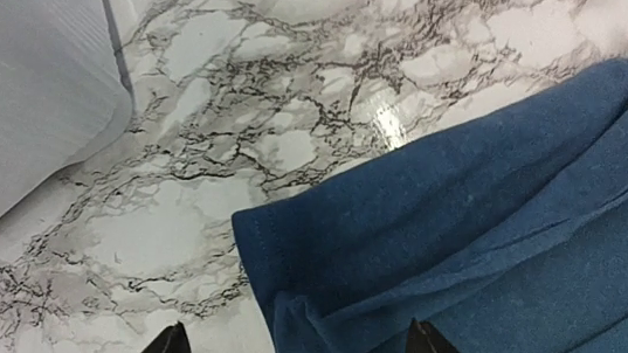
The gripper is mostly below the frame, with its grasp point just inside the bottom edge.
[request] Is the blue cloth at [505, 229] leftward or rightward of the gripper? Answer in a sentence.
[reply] To center on the blue cloth, the arm must translate right.
